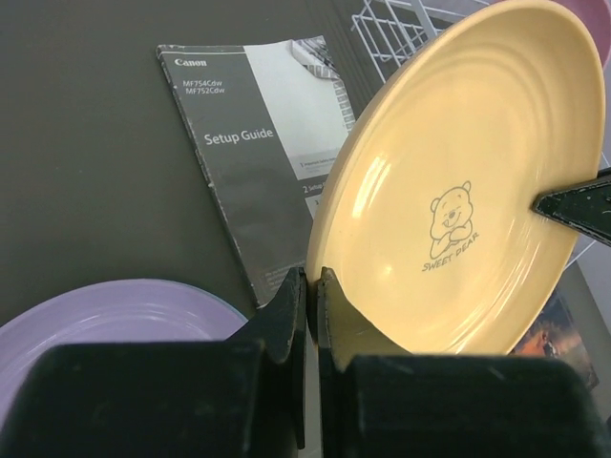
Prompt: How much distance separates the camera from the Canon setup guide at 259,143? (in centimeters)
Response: 35.5 cm

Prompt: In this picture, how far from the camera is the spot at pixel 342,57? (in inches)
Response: 18.6 in

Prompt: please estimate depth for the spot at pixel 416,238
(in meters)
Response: 0.184 m

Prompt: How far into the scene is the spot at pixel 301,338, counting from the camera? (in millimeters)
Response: 84 mm

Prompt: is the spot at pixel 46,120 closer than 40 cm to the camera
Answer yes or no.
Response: Yes

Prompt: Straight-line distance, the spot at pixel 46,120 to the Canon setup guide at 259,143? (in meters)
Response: 0.168 m

